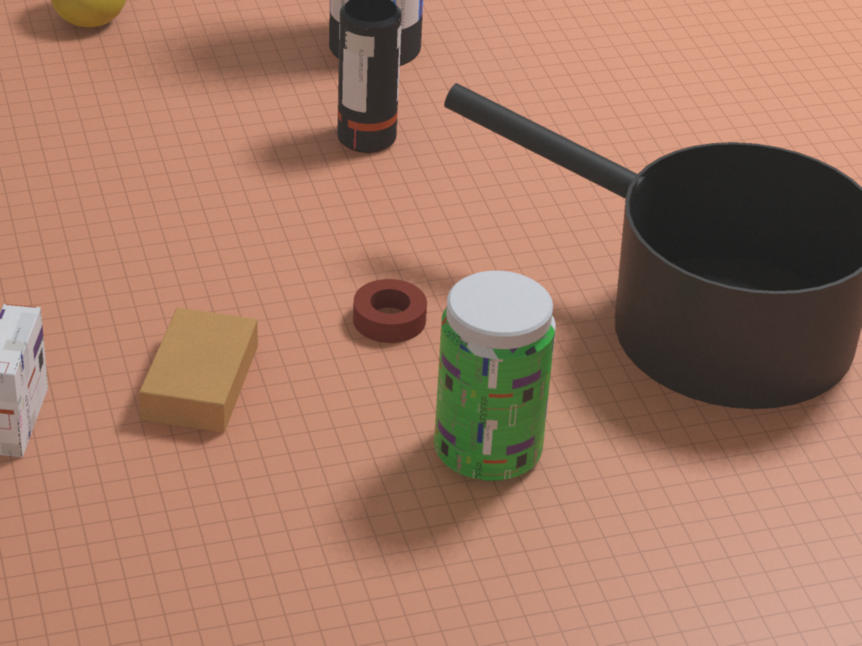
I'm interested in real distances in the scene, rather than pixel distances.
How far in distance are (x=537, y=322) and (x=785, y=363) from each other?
0.235m

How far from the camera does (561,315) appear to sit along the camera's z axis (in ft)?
5.684

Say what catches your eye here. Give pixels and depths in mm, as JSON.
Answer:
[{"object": "can", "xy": [369, 74], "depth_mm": 1846}, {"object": "box", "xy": [199, 370], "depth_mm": 1613}]

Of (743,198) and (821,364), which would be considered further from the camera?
(743,198)

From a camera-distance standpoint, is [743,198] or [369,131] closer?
[743,198]

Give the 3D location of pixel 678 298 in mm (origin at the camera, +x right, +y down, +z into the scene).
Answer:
(185, -19, 1610)

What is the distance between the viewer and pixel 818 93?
79.25 inches

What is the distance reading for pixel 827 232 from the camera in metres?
1.739

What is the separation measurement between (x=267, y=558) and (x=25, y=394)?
22.2cm

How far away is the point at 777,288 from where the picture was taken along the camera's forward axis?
1.766m

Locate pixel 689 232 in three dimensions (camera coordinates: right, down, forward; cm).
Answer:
(21.4, -7.5, 177.6)

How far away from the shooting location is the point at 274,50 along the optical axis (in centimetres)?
203.1

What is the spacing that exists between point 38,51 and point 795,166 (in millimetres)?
730

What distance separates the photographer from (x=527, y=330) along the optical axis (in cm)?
149.0

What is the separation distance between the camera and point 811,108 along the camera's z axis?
6.535 feet

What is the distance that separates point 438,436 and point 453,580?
0.127m

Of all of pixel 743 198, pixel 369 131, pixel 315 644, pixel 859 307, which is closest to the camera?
pixel 315 644

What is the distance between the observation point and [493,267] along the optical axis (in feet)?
5.836
